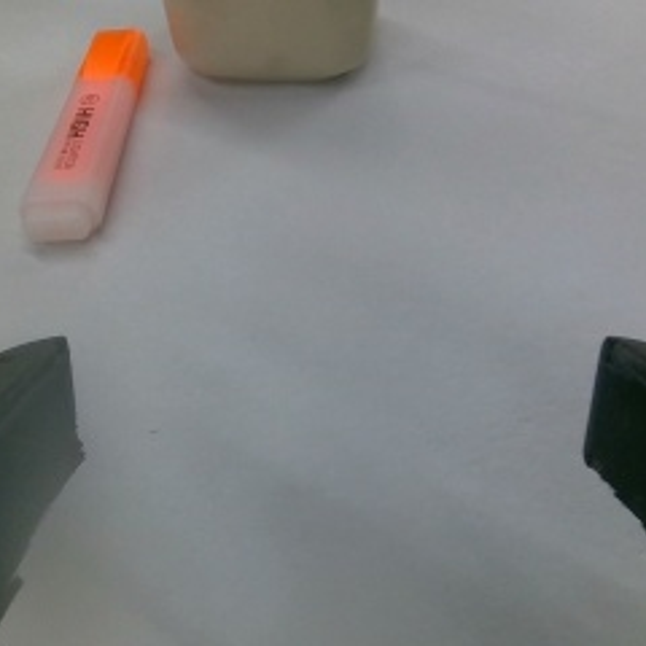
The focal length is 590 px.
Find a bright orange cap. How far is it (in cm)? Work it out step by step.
Position in the image: (119, 47)
Endpoints: (88, 51), (146, 60)
Size in the image = sqrt((146 - 88)^2 + (60 - 51)^2) = 59 px
True size ≈ 2.3 cm
Depth = focal length * true size / size in the image = 590 * 2.3 / 59 = 23.0 cm
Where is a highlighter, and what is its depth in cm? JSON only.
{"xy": [68, 192], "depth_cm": 18.0}
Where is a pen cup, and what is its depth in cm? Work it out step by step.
Position in the image: (243, 39)
Endpoints: (173, 40), (370, 40)
Size in the image = 370 - 173 = 197 px
True size ≈ 7.5 cm
Depth = focal length * true size / size in the image = 590 * 7.5 / 197 = 22.5 cm
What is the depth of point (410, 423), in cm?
14.1
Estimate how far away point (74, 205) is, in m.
0.178
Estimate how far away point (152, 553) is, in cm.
12.6
